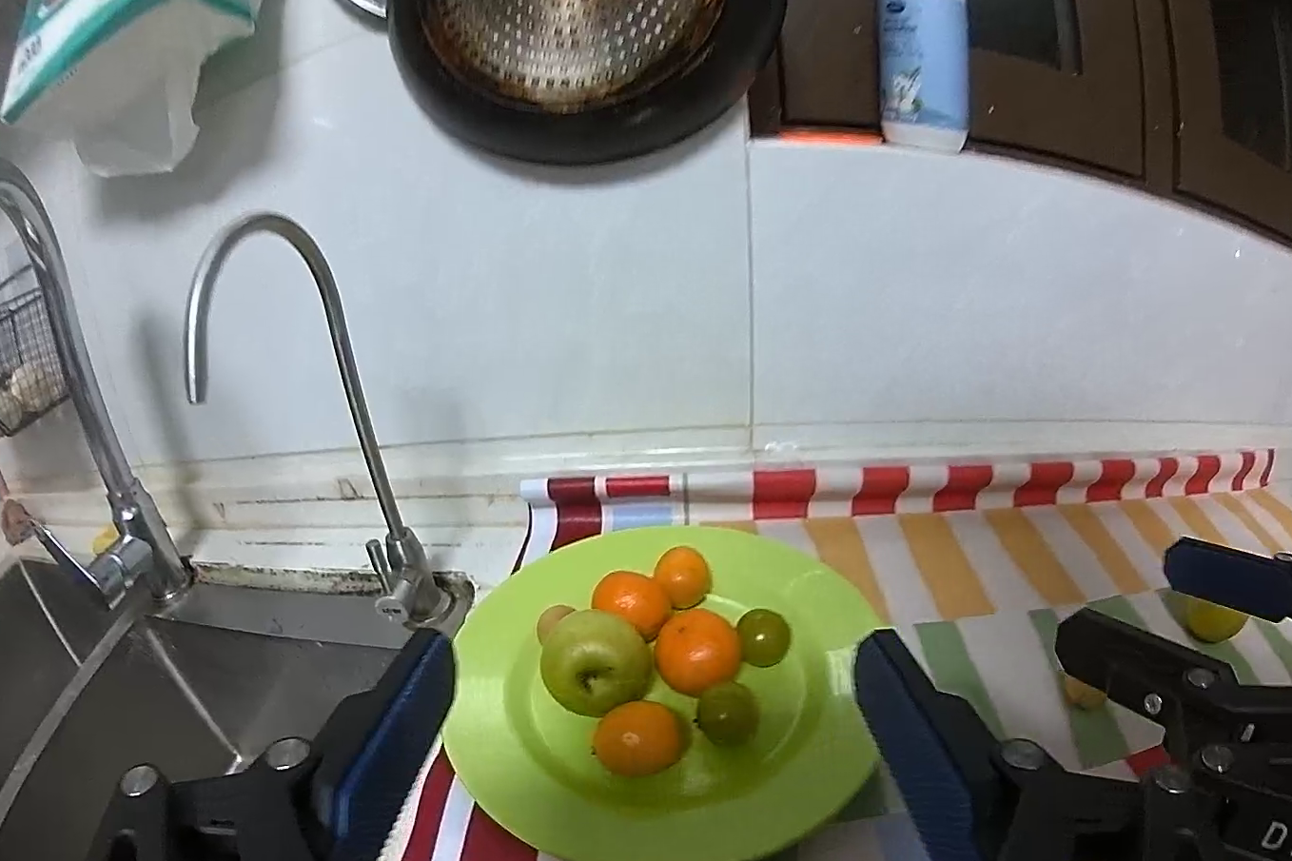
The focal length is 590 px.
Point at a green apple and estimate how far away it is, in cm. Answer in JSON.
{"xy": [596, 658], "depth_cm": 24.2}
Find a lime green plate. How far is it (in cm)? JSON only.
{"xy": [786, 747], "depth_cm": 23.4}
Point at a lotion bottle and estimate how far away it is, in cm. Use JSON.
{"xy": [924, 33], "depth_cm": 25.3}
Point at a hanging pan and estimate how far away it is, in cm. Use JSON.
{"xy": [586, 14], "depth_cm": 22.4}
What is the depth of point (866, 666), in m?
0.102
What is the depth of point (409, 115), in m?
0.288
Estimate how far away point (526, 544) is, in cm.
39.5
